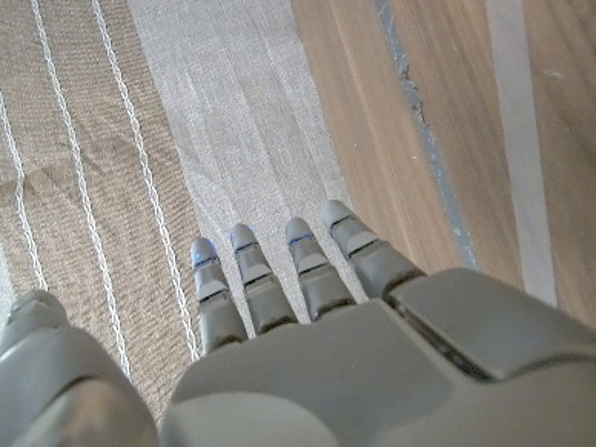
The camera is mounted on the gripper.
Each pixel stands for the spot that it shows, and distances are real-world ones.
point (314, 151) to point (266, 151) straight line:
2.8 inches
point (99, 158) camera range:
20.2 inches
point (521, 40) distance from point (99, 158):
21.4 inches
camera range to point (314, 151):
20.9 inches
